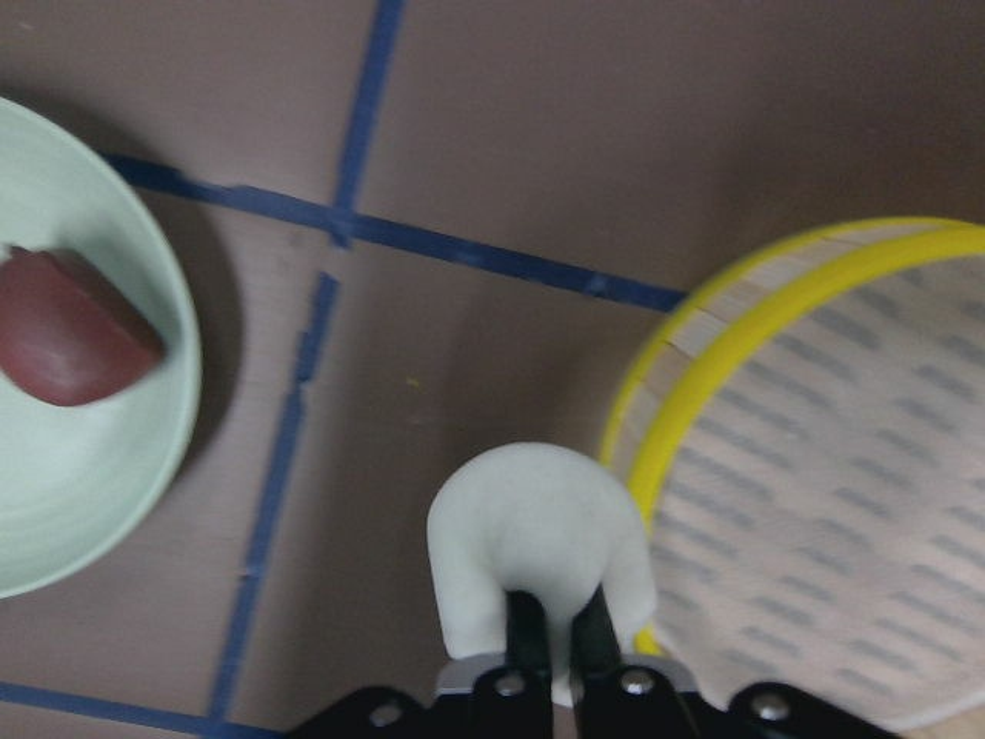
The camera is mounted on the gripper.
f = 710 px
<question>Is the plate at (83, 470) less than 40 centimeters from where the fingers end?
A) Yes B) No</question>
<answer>A</answer>
